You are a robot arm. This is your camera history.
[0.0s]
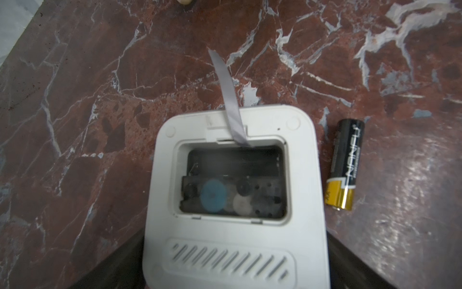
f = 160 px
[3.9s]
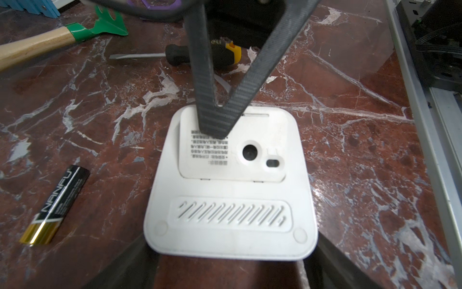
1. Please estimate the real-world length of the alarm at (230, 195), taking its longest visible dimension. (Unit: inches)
3.1 inches
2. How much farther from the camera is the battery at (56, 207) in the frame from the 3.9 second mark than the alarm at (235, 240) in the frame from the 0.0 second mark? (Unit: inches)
1.5 inches
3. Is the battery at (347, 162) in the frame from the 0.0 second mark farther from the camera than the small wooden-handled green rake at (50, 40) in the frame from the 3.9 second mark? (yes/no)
no
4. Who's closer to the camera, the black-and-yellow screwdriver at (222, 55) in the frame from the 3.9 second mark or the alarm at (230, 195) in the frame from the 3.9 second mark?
the alarm
